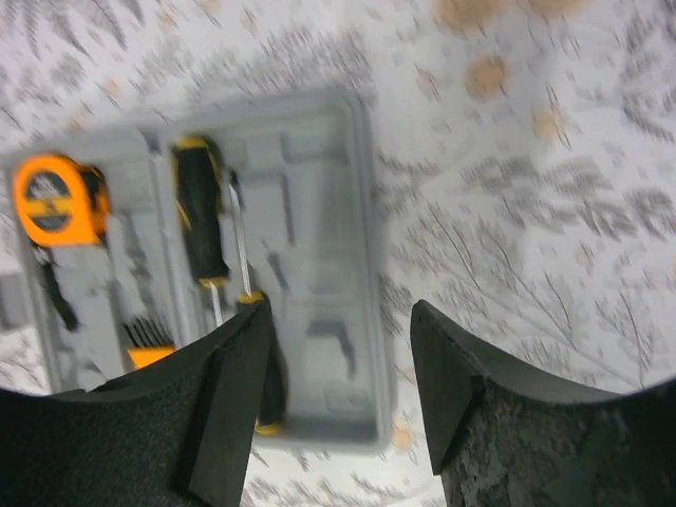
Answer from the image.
Operator: If a curtain were drawn across the photo starting from the right edge, would the orange tape measure be hidden before the centre is?
Robot: no
Operator: Which image half, right or left, should the arm drop a lid in so it is on the other side from the orange tape measure?
Robot: right
